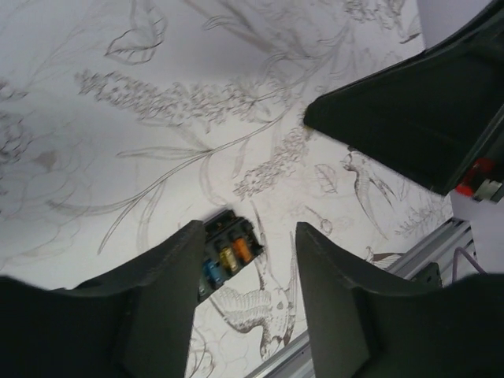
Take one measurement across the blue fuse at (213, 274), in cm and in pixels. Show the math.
Real span ~ 2.2 cm
Opposite edges: (205, 261), (220, 285)
Span in the image = sqrt((220 - 205)**2 + (285 - 261)**2) = 28 px
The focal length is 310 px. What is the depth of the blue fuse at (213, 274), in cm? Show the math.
Distance from the camera = focal length * real span / span in the image = 310 * 2.2 / 28 = 24.4 cm
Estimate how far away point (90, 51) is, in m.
0.223
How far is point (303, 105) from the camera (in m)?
0.363
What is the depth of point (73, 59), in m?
0.216
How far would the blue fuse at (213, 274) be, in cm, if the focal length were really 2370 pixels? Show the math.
Distance from the camera = focal length * real span / span in the image = 2370 * 2.2 / 28 = 186.2 cm
